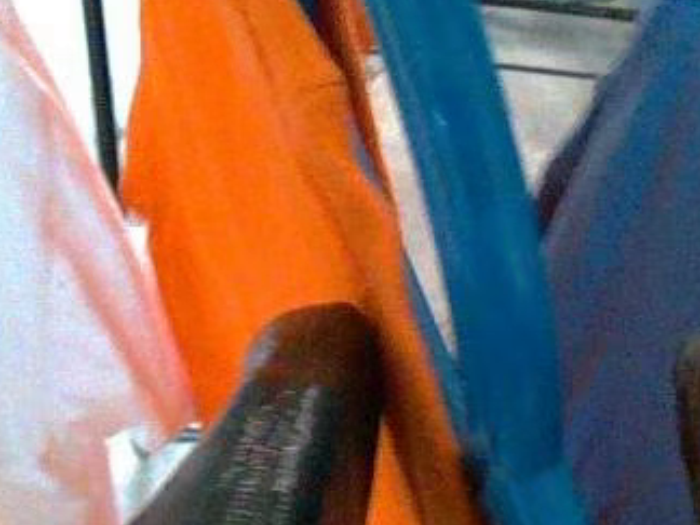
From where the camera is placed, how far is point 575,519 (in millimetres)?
83

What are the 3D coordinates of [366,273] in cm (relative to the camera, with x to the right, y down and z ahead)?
(0.2, 0.1, 9.7)

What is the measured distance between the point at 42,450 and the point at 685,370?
0.325 m

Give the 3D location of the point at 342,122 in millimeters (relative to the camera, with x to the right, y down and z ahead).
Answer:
(-1, -15, 98)

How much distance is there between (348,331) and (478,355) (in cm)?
1.6

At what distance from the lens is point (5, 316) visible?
1.187ft

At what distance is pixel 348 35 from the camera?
0.325 ft

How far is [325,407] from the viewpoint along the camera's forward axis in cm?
7.8

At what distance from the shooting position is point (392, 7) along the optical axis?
8.0 centimetres

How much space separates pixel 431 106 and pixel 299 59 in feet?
0.085

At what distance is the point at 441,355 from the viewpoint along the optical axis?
92mm

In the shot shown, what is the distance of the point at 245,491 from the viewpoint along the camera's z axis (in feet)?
0.216

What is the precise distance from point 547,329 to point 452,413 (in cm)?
1.4

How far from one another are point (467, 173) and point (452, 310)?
0.042 ft

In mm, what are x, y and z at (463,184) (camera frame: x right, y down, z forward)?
(10, -7, 79)

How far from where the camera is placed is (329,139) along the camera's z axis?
0.321ft

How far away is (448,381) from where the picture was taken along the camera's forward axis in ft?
0.297
